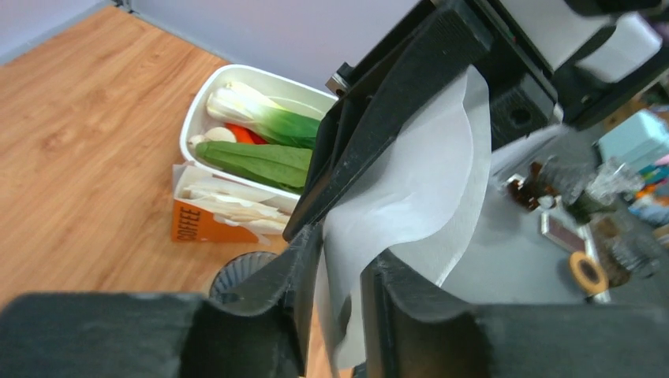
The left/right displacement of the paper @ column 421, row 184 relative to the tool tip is 1.3 in to the right.
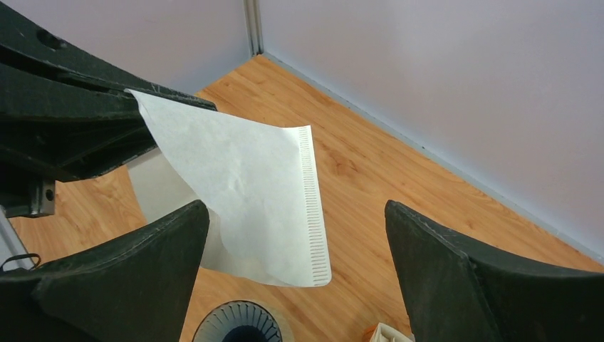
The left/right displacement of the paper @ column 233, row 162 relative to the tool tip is 1.0 in to the left.
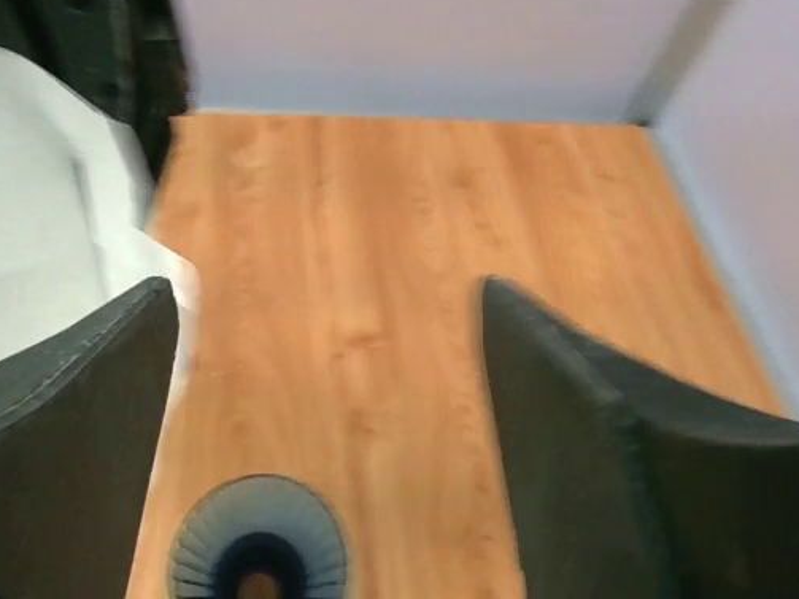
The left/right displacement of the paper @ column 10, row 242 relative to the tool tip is 3.1 in to the left.
